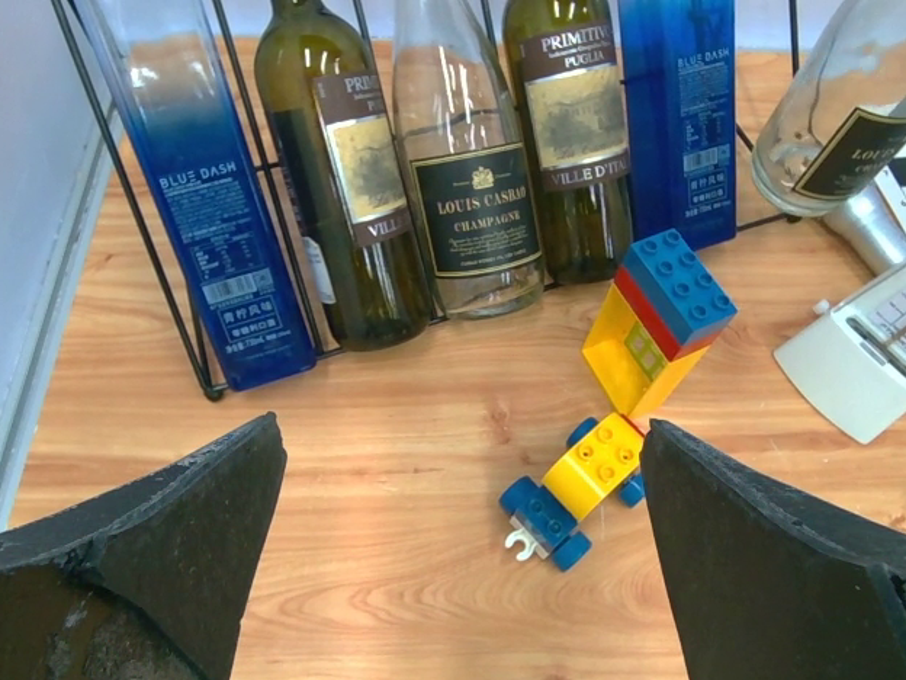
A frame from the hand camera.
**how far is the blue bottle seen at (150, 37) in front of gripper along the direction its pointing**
263 mm

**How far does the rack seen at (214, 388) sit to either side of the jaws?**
178 mm left

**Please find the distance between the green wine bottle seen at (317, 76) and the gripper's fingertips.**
296 mm

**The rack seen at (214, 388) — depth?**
441 mm

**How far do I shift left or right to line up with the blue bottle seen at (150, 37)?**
171 mm left

